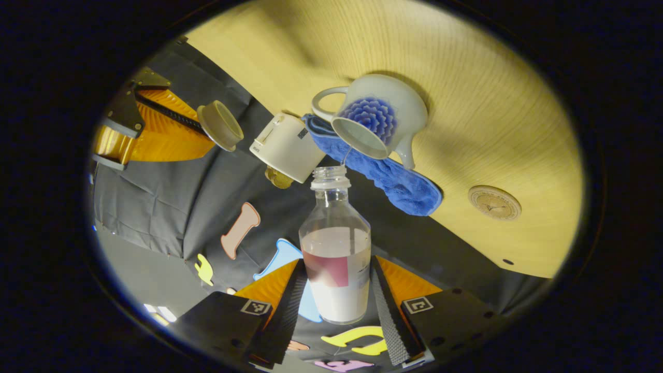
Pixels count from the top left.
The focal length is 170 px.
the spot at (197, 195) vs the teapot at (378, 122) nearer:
The teapot at (378, 122)
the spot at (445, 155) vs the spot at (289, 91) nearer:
The spot at (445, 155)
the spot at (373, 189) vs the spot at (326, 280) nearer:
The spot at (326, 280)
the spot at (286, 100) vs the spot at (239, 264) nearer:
The spot at (286, 100)
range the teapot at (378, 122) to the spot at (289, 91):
29cm
